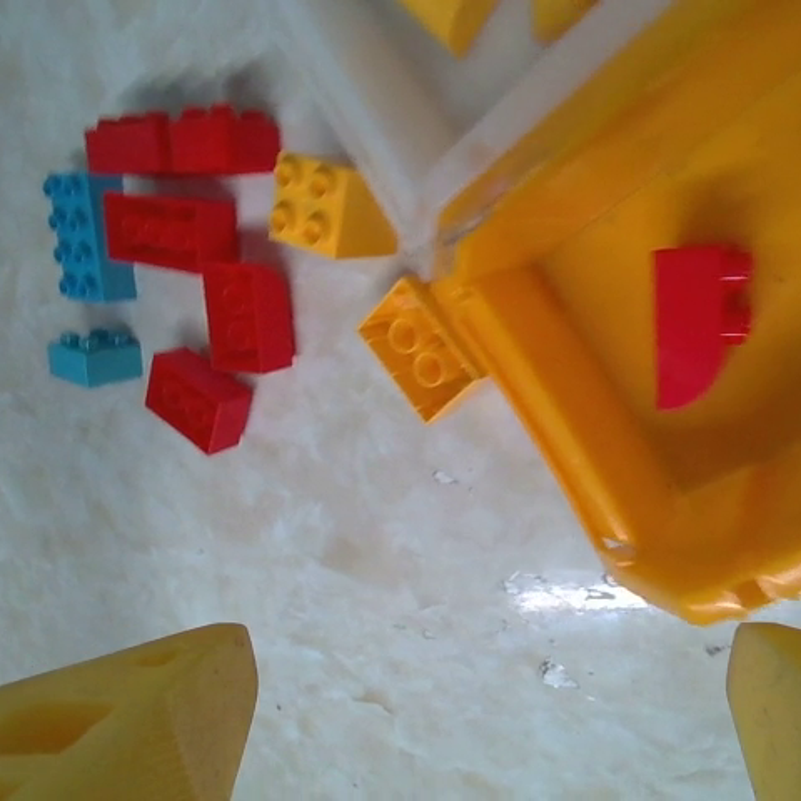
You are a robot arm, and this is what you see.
- lateral correction for the orange bin at x=574, y=438 (cm; positive means right): 2.7
- the orange bin at x=574, y=438 along-axis offset from fingertips (cm): 10.9
